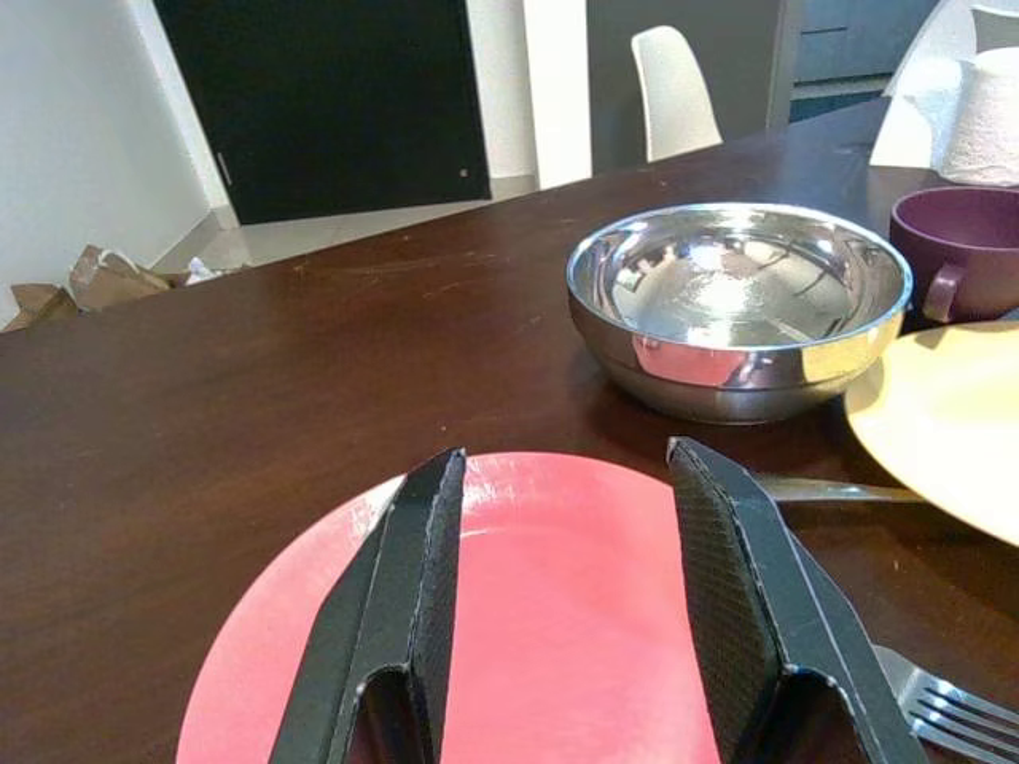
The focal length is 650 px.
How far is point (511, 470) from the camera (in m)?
0.301
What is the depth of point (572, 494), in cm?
28.8
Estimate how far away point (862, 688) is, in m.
0.062
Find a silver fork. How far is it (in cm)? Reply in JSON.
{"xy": [946, 715], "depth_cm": 20.5}
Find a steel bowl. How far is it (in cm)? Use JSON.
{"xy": [737, 314], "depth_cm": 35.4}
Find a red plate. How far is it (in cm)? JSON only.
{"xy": [575, 669], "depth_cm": 22.9}
